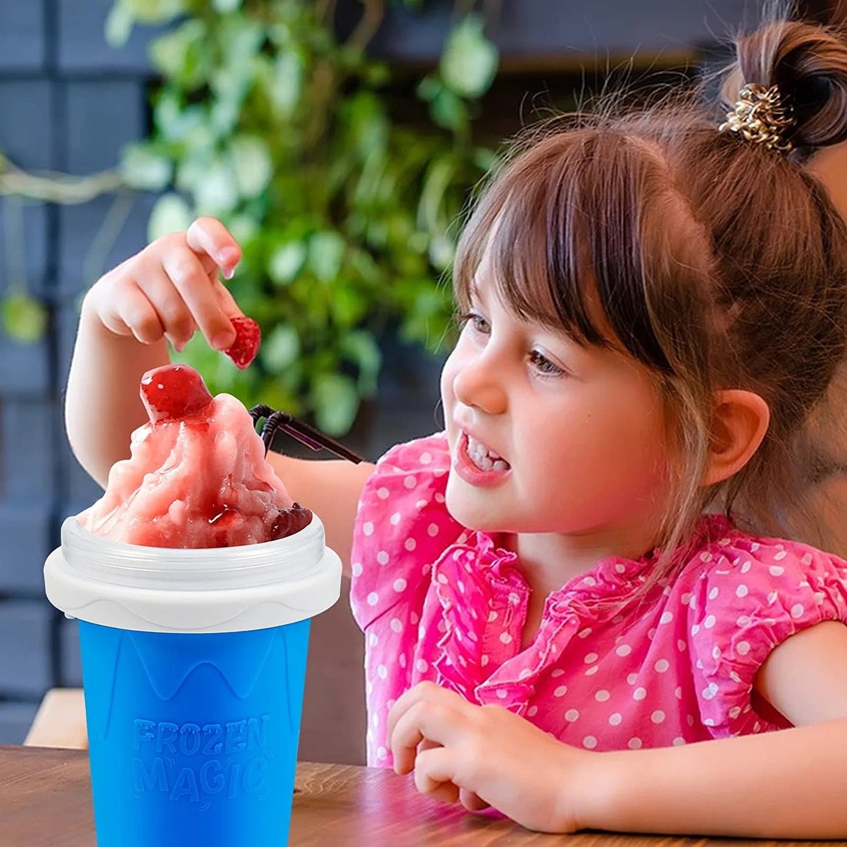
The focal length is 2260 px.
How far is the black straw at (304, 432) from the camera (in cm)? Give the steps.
Endpoints: (251, 417), (363, 460)
True size ≈ 4.9 cm
Apparent size = √((363 − 251)² + (460 − 417)²) = 120 px
Distance from the camera = focal length × true size ÷ apparent size = 2260 × 4.9 ÷ 120 = 92.3 cm
